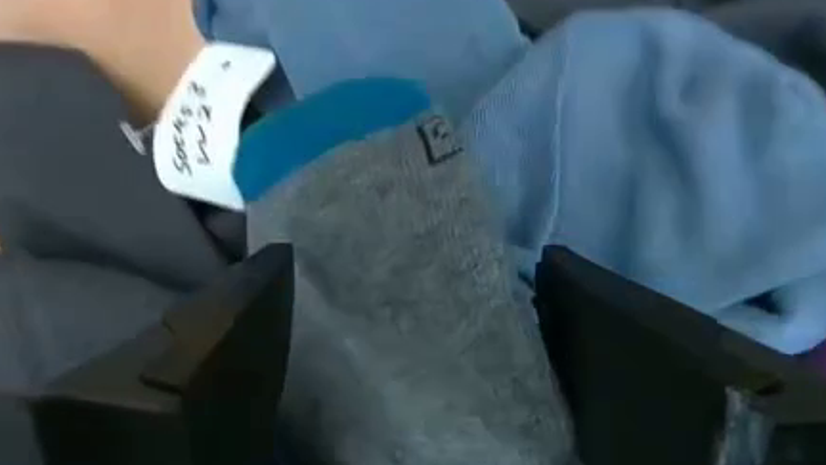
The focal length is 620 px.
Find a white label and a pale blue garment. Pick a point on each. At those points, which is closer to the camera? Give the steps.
White label: pixel (201, 125), depth ≈ 17.8 cm
Pale blue garment: pixel (679, 144), depth ≈ 15.2 cm
Compare the depths: 15.2 < 17.8
Closer: pale blue garment
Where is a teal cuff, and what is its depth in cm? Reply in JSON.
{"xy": [331, 131], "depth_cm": 12.3}
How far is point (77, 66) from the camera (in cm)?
22.0
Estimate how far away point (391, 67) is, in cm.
16.6
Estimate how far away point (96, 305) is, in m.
0.184
